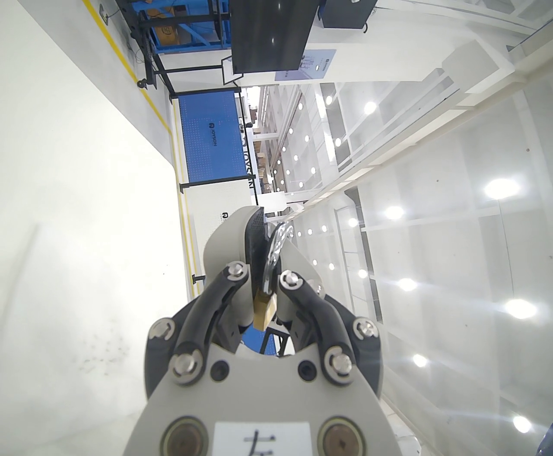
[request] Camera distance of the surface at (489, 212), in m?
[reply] 3.40 m
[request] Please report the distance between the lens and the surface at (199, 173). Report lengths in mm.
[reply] 3166 mm
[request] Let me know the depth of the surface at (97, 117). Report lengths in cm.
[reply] 31 cm
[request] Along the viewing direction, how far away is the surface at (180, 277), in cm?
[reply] 64 cm
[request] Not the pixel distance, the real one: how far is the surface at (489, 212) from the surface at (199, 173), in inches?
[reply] 197 in
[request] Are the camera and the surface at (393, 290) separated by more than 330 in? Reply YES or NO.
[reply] NO
